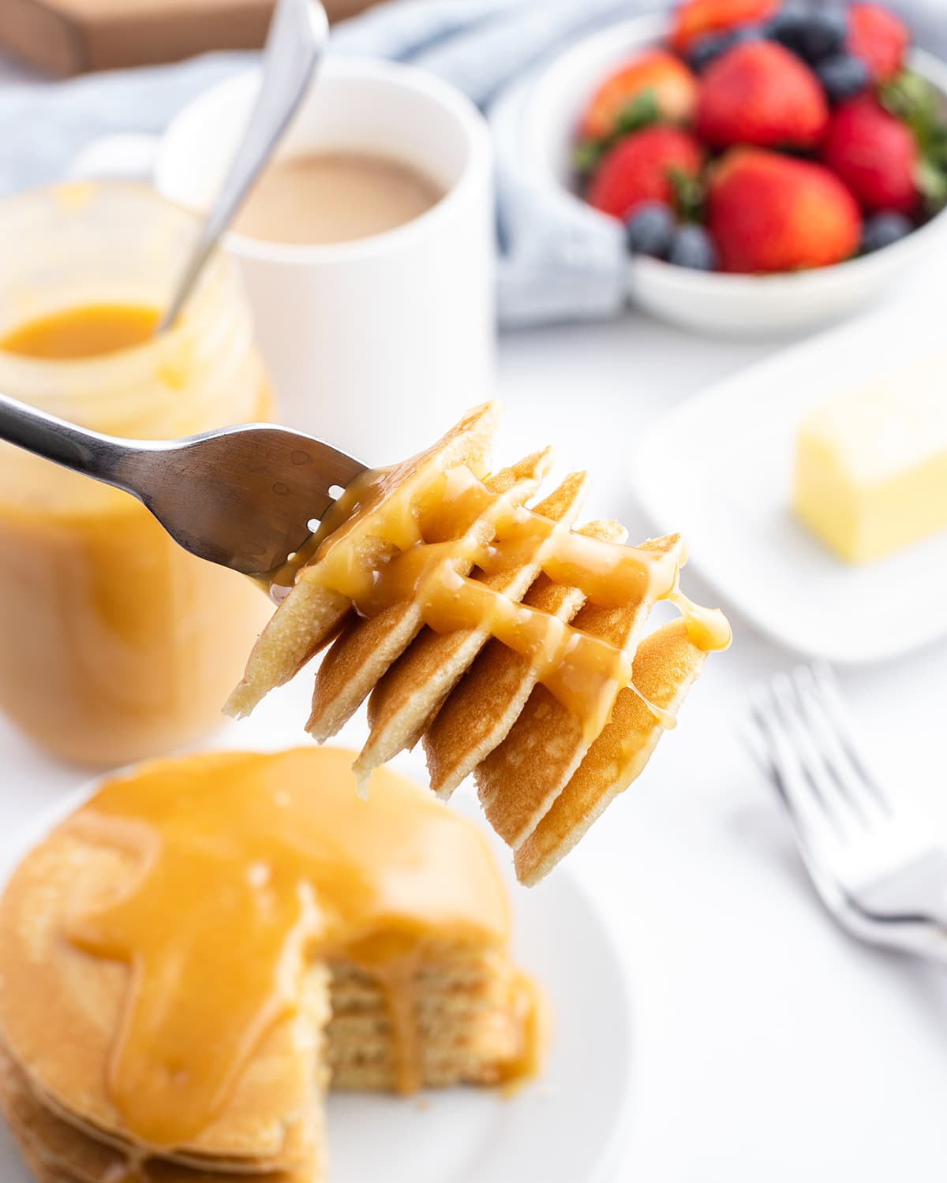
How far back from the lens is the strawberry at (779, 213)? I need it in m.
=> 0.513 meters
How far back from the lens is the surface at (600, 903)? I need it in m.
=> 0.416 meters
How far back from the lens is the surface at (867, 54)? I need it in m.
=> 0.547 meters
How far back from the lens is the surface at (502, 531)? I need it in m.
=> 0.321 meters
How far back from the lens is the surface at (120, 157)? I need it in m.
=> 0.474 meters
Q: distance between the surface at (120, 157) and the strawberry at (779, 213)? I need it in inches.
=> 6.0 inches
